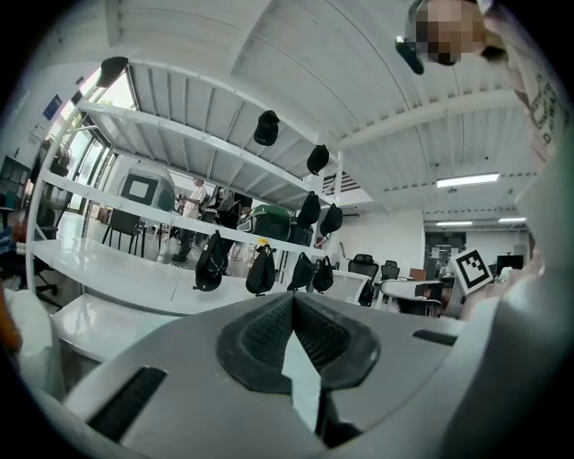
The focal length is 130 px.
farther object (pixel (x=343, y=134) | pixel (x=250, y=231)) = pixel (x=343, y=134)
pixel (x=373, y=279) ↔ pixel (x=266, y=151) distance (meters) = 2.32
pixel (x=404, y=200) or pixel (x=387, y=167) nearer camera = pixel (x=387, y=167)
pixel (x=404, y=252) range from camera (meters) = 3.25
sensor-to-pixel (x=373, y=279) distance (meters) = 1.87
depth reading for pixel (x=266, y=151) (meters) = 1.23
